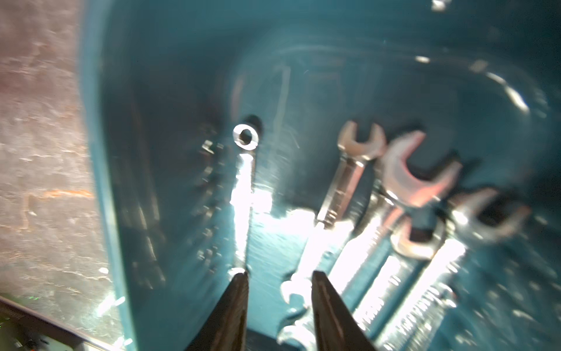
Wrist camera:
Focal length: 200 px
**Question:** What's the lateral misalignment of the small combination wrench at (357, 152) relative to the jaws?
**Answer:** The side-to-side move that centers the gripper on the small combination wrench at (357, 152) is 4.0 cm to the right.

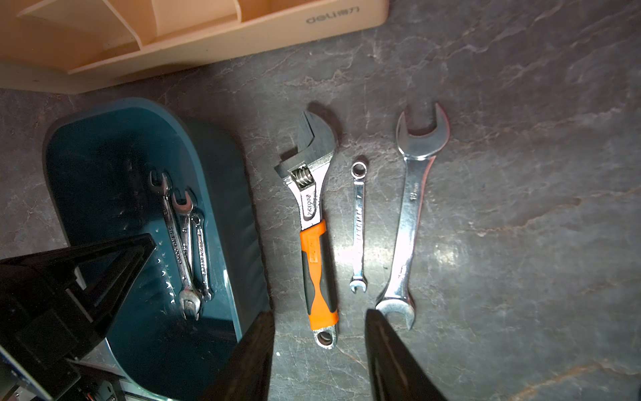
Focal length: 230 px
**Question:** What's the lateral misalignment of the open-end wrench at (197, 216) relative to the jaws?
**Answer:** The side-to-side move that centers the gripper on the open-end wrench at (197, 216) is 12.7 cm to the left.

